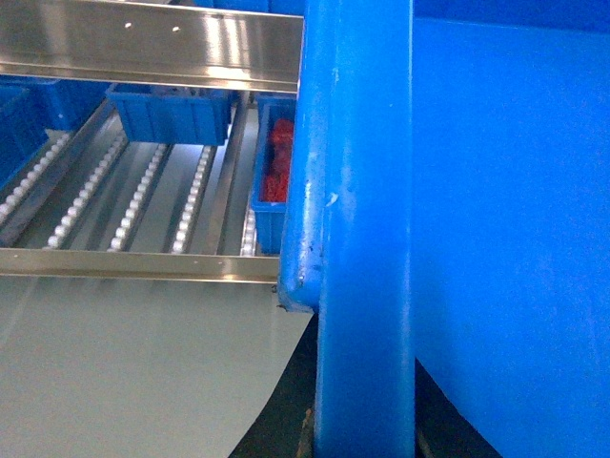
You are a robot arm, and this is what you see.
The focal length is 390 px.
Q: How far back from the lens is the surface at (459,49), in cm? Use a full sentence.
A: Looking through the camera, the surface at (459,49) is about 26.0 centimetres away.
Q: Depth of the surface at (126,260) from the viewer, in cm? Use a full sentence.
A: The depth of the surface at (126,260) is 94.2 centimetres.
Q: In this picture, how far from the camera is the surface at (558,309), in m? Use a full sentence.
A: The surface at (558,309) is at a depth of 0.227 metres.
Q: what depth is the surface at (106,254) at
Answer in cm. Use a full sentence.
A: Seen from the camera, the surface at (106,254) lies at a depth of 94.0 centimetres.
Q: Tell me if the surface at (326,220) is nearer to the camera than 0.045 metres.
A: no
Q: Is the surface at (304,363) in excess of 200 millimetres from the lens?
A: no
